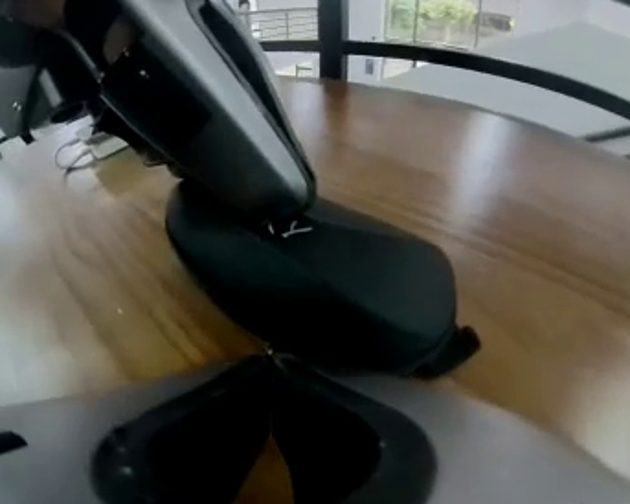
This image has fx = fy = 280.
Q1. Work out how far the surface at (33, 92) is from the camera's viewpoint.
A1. 0.077 meters.

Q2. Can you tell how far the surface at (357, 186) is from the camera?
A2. 0.215 meters.

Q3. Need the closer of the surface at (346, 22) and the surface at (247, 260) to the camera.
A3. The surface at (247, 260).

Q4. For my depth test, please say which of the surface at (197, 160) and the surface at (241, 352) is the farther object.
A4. The surface at (241, 352).

